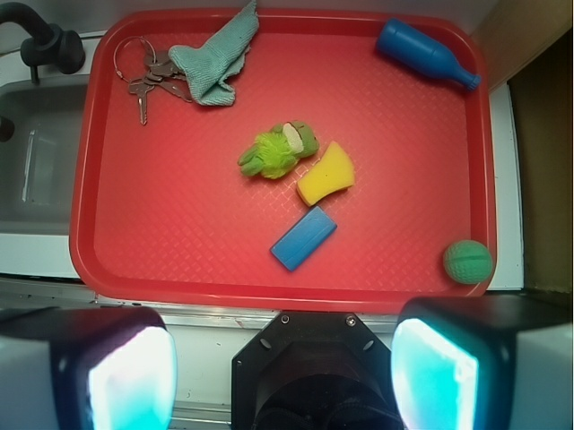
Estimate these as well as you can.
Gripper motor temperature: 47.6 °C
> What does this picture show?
A robot gripper is above a red tray holding several small objects, with part of a sink visible on the left.
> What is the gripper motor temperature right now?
The gripper motor temperature is 47.6 °C.
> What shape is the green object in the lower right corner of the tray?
Round, like a ball
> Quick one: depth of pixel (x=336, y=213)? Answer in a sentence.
The distance between the camera and pixel (x=336, y=213) comes out to 0.295 m.
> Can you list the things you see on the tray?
A bunch of keys, a teal cloth, a blue bottle, a green toy figure, a yellow piece, a blue block and a green ball.
